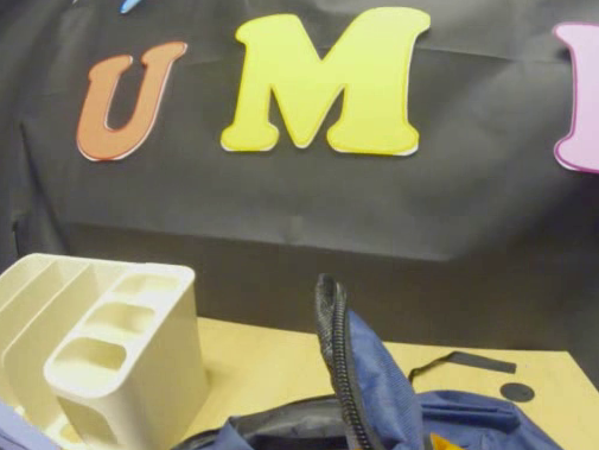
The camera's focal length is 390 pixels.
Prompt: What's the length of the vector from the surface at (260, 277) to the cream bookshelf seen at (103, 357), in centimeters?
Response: 37.5cm.

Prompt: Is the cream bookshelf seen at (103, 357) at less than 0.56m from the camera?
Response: Yes.

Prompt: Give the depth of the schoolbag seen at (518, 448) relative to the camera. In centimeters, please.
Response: 27.1cm.

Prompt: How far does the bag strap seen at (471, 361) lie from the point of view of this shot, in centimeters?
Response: 55.2cm.

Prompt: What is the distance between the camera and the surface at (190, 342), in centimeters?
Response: 44.5cm.

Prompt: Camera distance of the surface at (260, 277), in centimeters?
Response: 70.3cm.

